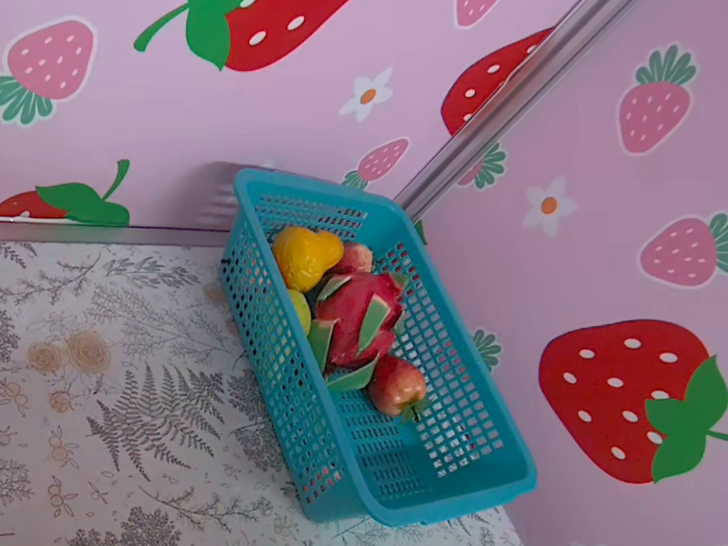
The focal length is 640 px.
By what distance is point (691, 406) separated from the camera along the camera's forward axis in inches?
29.32

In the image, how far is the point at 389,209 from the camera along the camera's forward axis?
0.797 metres

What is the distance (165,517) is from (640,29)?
67.9 centimetres

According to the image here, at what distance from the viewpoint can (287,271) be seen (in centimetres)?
68.8

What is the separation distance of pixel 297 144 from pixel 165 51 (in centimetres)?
21.5

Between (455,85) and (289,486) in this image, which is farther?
(455,85)

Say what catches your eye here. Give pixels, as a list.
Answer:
- teal mesh basket (418, 500)

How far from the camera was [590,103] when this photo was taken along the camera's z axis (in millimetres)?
823

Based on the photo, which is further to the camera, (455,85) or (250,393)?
(455,85)

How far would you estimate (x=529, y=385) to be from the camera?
85.0 centimetres

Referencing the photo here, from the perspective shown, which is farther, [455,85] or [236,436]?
[455,85]

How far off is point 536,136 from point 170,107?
0.463 metres

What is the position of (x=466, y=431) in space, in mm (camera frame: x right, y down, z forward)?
(106, 165, 715)

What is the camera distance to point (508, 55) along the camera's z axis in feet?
2.686

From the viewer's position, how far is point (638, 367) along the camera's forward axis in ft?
2.545

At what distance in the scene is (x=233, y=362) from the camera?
2.057 ft

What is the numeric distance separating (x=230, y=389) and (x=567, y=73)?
52.3 centimetres

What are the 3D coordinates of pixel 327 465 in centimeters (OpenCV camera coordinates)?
(-3.3, 15.7, 54.1)
